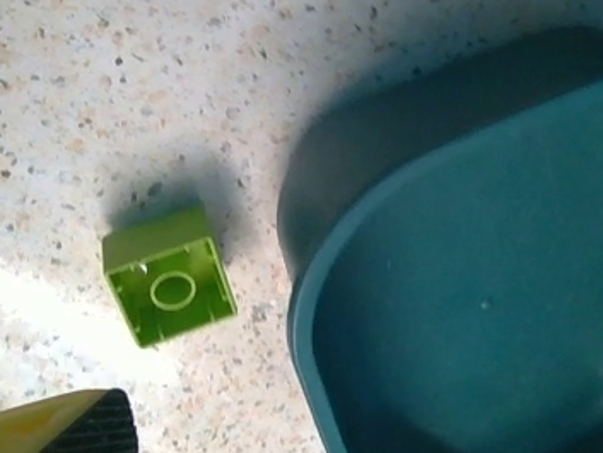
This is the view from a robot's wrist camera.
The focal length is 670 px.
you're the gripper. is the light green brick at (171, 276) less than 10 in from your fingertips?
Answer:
Yes.
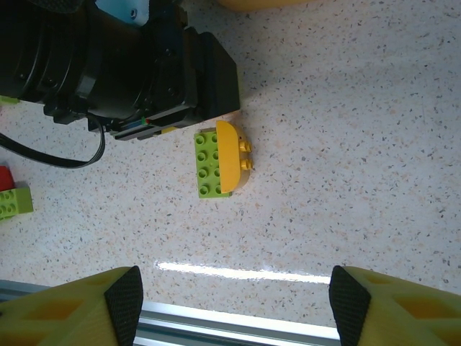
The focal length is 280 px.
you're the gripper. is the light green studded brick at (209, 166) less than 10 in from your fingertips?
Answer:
Yes.
